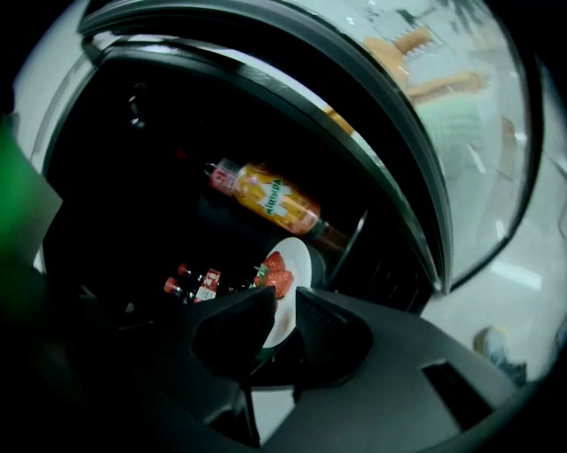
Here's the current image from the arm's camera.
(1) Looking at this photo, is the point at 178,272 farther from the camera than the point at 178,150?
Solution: Yep
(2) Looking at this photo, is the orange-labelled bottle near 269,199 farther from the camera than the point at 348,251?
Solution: Yep
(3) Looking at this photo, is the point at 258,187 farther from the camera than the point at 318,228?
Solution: Nope
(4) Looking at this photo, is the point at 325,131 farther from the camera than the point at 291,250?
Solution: Nope
